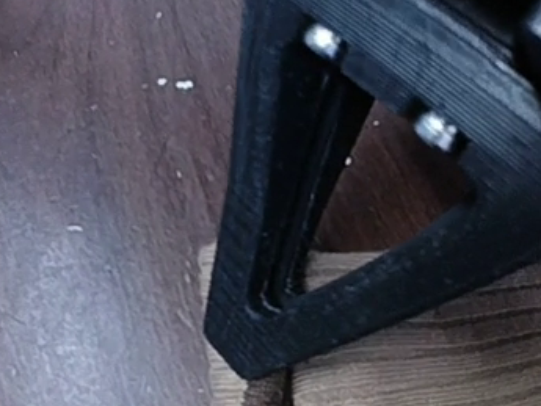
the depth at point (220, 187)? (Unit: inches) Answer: 5.3 in
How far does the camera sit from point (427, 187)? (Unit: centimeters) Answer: 13.2 cm
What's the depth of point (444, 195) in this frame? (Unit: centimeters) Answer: 13.1 cm
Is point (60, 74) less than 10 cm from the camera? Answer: no
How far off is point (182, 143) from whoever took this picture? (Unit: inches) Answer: 5.6 in
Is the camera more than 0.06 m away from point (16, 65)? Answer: yes
